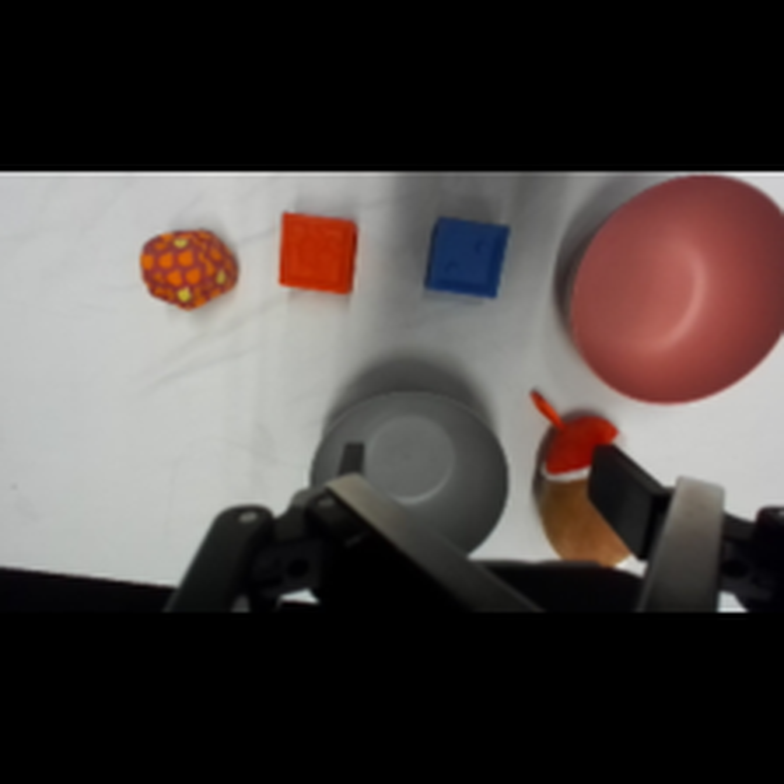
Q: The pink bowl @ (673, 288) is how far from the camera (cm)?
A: 38.6 cm.
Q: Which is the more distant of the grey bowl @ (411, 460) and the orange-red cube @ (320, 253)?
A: The grey bowl is deeper.
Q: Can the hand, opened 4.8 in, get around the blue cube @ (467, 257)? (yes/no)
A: yes
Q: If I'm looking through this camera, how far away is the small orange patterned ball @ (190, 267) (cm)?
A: 33.4 cm.
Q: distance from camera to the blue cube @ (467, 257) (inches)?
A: It's 13.3 in away.
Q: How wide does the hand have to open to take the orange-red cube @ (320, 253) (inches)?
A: Looks like 2.3 in.
